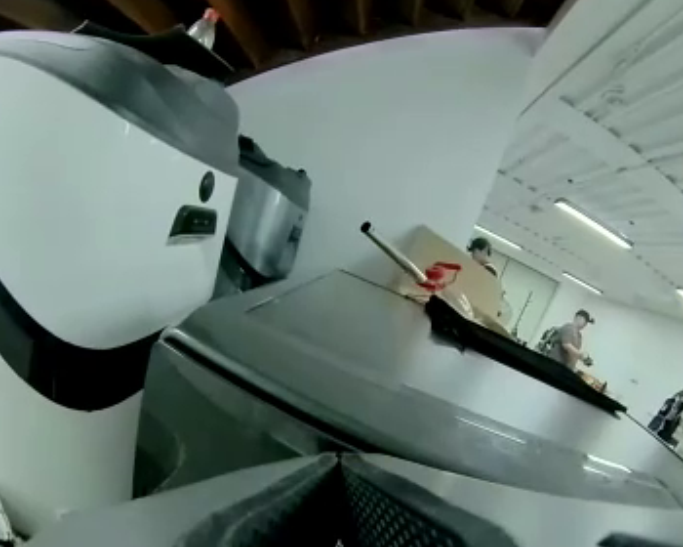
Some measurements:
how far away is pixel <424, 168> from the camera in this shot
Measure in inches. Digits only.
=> 56.8
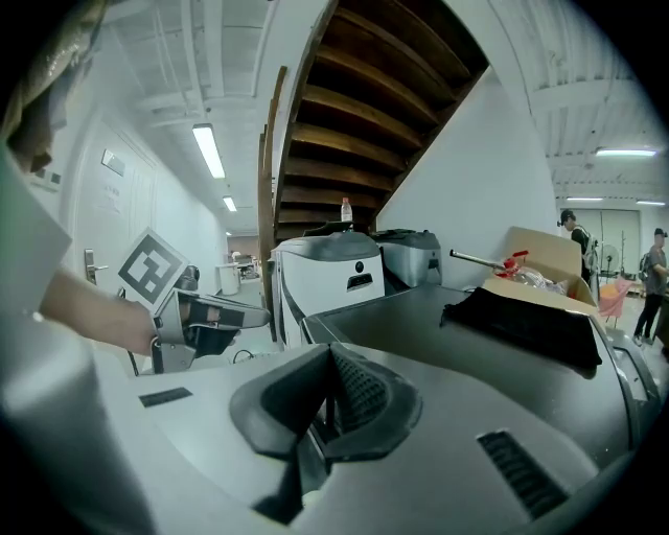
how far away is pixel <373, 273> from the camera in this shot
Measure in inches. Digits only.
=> 30.4
